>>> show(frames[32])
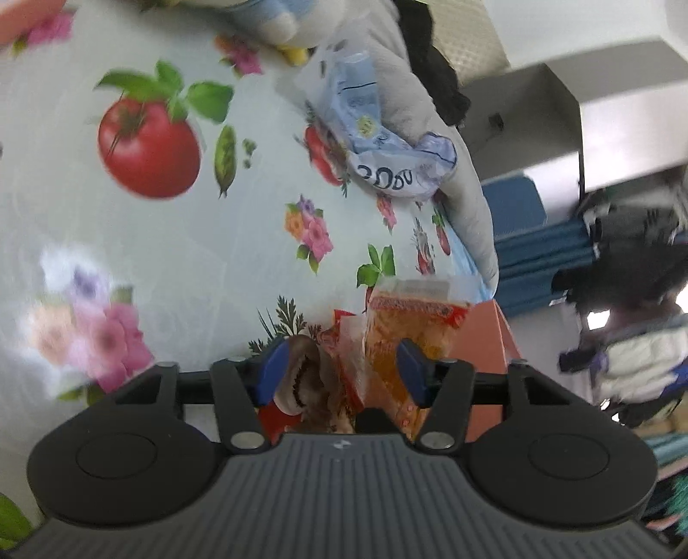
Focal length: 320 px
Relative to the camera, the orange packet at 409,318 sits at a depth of 18.1 cm.
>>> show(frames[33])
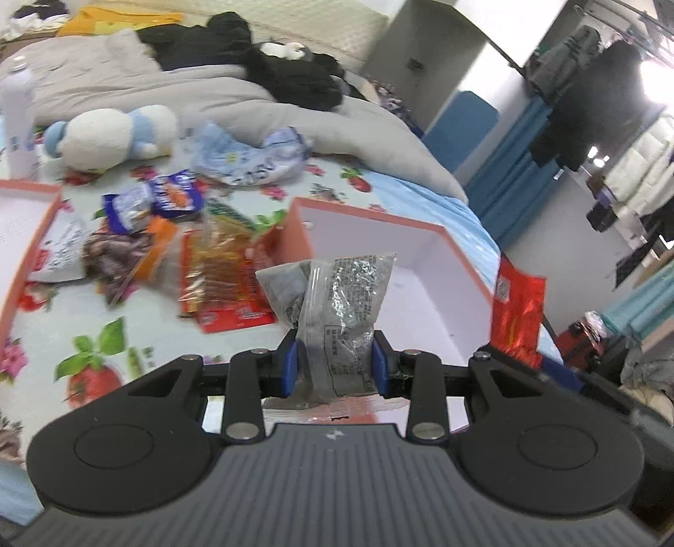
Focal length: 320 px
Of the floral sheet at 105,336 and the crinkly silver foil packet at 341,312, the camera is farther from the floral sheet.
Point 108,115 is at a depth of 36.6 cm.
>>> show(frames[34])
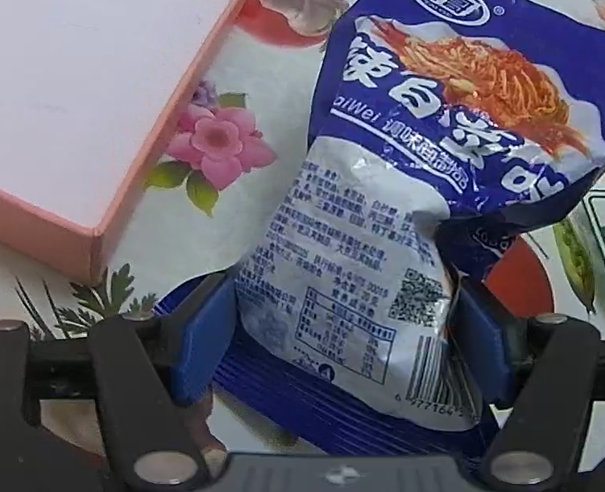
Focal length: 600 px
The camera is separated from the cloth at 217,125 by 22.5 cm.
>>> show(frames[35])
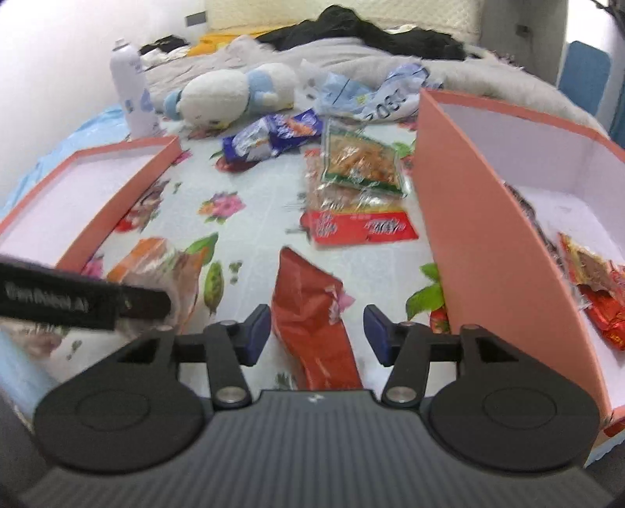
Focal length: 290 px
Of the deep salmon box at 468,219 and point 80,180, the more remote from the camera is point 80,180.
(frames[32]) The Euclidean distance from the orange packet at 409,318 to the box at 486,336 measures 9.3 cm.
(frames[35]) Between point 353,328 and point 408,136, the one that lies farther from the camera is point 408,136.
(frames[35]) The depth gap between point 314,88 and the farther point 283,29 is 44.5 cm.
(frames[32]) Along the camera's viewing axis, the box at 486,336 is 23.1 cm out.
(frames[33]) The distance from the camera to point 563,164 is 127.6 cm.
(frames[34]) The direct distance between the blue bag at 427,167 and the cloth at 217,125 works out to 10.8 cm.
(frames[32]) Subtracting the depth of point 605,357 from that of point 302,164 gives -65.7 cm.
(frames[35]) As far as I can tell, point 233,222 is 30.0 cm from the camera.
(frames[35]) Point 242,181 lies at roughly 35.8 cm from the camera.
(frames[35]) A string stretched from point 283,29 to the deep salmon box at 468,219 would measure 119.6 cm.
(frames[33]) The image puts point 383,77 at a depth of 190.4 cm.
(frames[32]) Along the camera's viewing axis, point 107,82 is 11.8 cm out.
